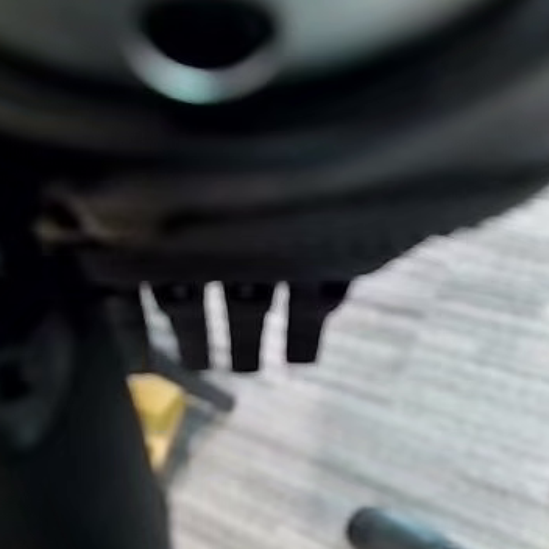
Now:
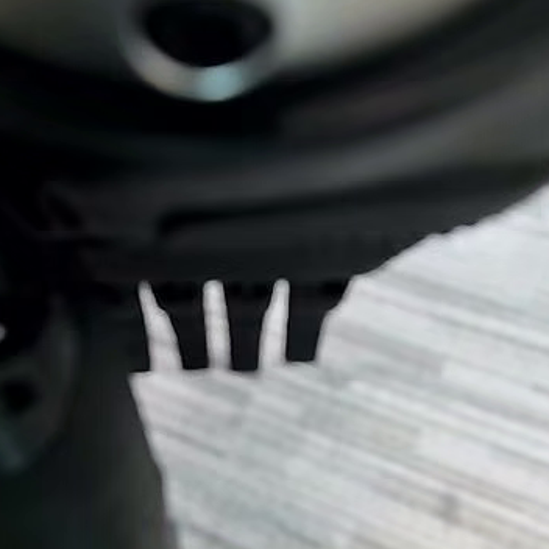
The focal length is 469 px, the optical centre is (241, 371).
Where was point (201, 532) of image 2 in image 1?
[370, 482]
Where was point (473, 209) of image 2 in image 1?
on the gripper
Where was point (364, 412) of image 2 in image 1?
out of view
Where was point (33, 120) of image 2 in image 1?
on the gripper
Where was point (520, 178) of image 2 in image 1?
on the gripper
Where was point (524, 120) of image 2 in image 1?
on the gripper
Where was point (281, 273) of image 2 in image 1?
on the gripper
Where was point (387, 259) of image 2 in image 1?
on the gripper
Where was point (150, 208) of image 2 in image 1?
on the gripper
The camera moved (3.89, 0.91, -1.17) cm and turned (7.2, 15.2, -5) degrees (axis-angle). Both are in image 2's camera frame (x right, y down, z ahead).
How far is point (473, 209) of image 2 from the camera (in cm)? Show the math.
Match in image 1: it moves with the camera, so can't triangulate
Depth by eye ≈ 5.5 cm
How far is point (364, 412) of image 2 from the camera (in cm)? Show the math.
Match in image 1: out of view, so can't triangulate
Depth by eye ≈ 57.0 cm
